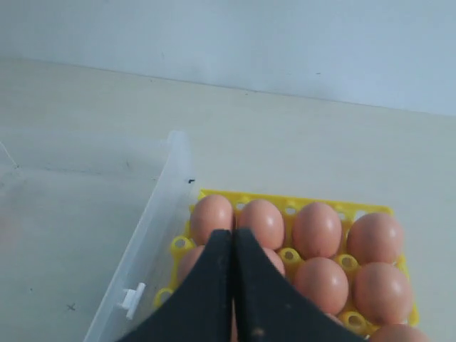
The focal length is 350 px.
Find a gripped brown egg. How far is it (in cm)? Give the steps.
Location: (260, 216)
Edges: (244, 206), (283, 238)
Span in pixels = √((283 - 244)² + (238 - 206)²) = 50 px
Real span ≈ 4.3 cm
Distance = focal length · real span / span in pixels = 350 · 4.3 / 50 = 30.1 cm
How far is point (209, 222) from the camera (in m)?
0.302
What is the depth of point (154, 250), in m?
0.341
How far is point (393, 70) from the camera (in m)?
0.470
